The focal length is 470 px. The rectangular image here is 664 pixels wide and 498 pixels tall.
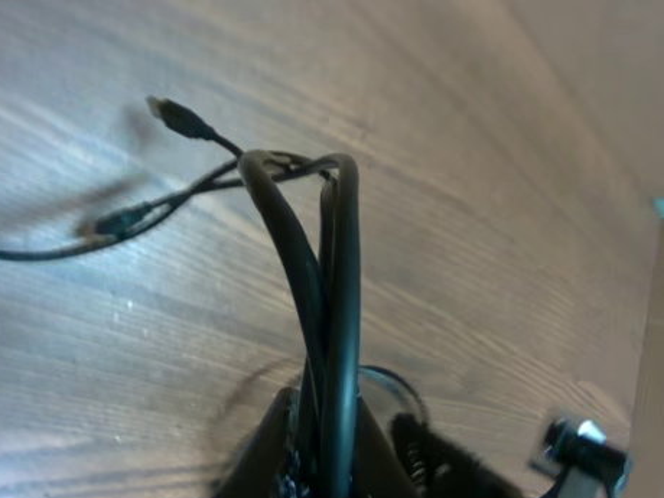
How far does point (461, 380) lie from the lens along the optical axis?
1.646ft

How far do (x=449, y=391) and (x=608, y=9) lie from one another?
1.517 feet

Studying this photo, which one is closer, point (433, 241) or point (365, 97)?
point (365, 97)

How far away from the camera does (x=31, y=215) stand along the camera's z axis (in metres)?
0.25

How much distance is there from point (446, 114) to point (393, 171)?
10.2 centimetres

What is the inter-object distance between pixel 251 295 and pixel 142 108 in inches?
5.60

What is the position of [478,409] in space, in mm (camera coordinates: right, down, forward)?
(164, 179, 522)

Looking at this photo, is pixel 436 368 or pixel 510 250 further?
pixel 510 250

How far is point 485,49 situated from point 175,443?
495mm

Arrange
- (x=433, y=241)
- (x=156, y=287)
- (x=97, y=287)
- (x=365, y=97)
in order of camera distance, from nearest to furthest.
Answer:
(x=97, y=287), (x=156, y=287), (x=365, y=97), (x=433, y=241)

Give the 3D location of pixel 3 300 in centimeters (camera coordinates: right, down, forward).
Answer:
(-17.2, 2.7, 24.3)

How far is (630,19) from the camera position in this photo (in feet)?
1.74

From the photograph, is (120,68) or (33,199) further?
(120,68)

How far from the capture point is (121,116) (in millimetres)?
279

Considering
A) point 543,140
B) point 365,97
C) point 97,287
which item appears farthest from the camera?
point 543,140

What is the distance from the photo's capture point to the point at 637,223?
0.83 metres

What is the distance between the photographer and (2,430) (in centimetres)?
24.4

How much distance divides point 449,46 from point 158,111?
32.1 centimetres

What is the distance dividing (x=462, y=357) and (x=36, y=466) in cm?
39.0

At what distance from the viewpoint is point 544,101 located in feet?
2.00

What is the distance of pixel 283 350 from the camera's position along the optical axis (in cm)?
35.6

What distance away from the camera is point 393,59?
0.43m

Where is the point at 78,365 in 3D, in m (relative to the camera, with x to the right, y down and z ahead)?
(-0.145, 0.067, 0.266)
